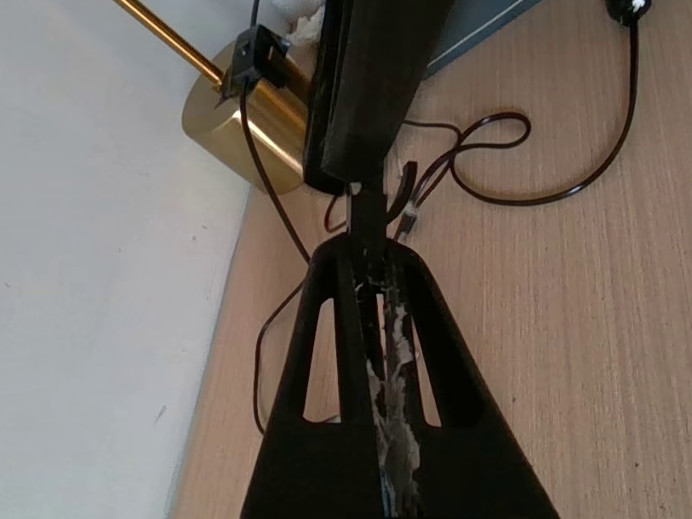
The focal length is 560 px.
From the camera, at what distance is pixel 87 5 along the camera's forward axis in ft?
1.591

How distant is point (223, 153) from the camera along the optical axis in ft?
1.646

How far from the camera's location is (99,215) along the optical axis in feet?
1.486

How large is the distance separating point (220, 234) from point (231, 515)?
0.263 metres

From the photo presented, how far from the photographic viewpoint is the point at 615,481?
277 millimetres

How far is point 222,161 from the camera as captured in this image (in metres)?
0.515

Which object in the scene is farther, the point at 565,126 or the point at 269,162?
the point at 269,162

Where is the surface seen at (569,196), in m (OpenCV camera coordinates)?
(0.139, -0.039, 0.352)

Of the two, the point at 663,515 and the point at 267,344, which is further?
the point at 267,344

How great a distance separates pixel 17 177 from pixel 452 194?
1.071 ft

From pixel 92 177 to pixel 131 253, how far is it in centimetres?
7.1

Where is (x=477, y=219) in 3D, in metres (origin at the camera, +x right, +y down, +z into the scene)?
(0.090, -0.027, 0.386)

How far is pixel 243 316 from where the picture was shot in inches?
19.77

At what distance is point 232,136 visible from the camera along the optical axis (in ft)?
1.582

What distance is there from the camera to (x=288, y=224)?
50.9 centimetres

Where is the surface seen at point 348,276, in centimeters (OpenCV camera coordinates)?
(0.0, 0.4, 11.6)

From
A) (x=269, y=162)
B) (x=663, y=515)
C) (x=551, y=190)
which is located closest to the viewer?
(x=663, y=515)

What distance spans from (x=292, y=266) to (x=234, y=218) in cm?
11.3

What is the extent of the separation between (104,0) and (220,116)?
0.162 meters

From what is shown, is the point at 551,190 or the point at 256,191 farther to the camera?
the point at 256,191

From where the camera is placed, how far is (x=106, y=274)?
1.467 ft

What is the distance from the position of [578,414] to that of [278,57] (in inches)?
14.52

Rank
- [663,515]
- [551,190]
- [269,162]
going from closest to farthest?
1. [663,515]
2. [551,190]
3. [269,162]
